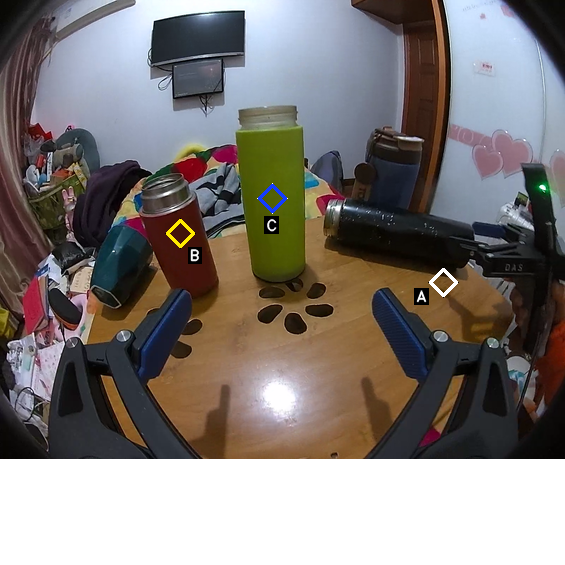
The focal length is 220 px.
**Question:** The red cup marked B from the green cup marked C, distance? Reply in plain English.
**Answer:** A string stretched from the red cup marked B to the green cup marked C would measure 0.089 meters.

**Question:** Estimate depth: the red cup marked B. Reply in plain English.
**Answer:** The z-distance from the camera to the red cup marked B is 0.179 meters.

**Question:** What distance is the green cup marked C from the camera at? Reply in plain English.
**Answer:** The distance between the lens and the green cup marked C is 0.192 meters.

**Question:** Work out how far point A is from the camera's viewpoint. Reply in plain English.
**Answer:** The distance between the lens and point A is 0.217 meters.

